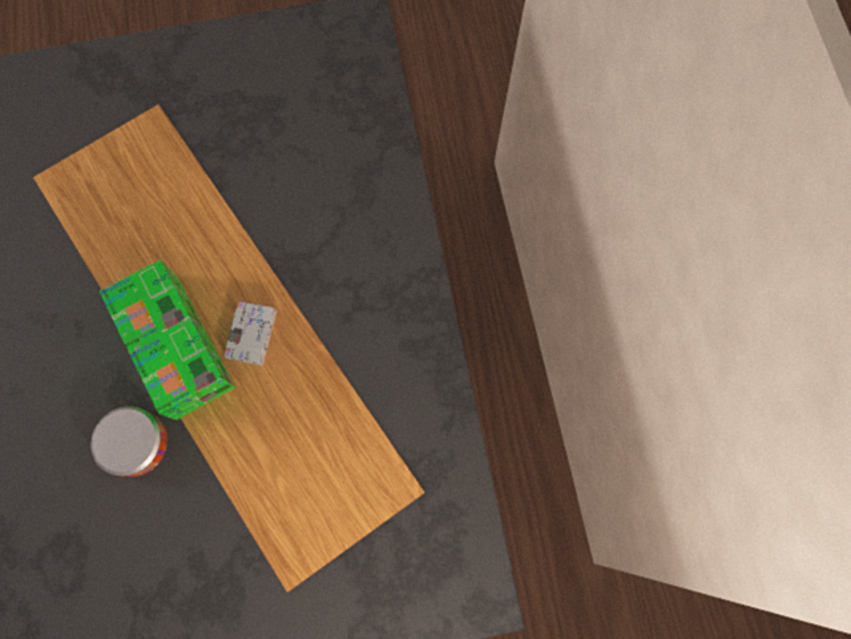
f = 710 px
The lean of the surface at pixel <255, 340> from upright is 90 deg.
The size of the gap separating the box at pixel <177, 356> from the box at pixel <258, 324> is 7 mm.
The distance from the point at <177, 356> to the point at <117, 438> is 128 mm.
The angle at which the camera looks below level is 74 deg.
